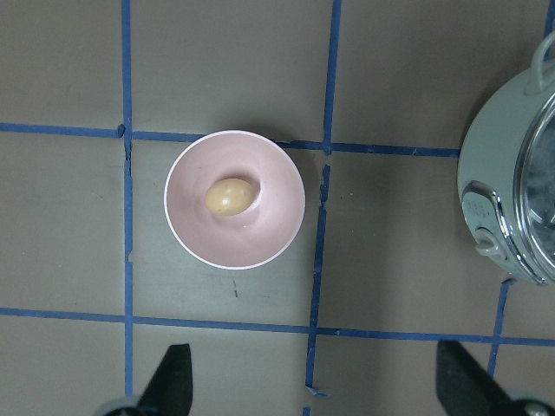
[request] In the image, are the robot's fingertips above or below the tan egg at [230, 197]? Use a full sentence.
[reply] In the image, the robot's fingertips are below the tan egg at [230, 197].
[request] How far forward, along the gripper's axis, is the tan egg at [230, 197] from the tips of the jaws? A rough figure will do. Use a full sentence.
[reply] Looking down the gripper's axis, the fingertips are behind the tan egg at [230, 197] by 300 mm.
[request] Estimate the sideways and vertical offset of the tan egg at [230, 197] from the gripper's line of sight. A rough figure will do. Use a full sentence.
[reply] The in-plane displacement between the gripper axis and the tan egg at [230, 197] amounts to 71 mm to the left and 38 mm up.
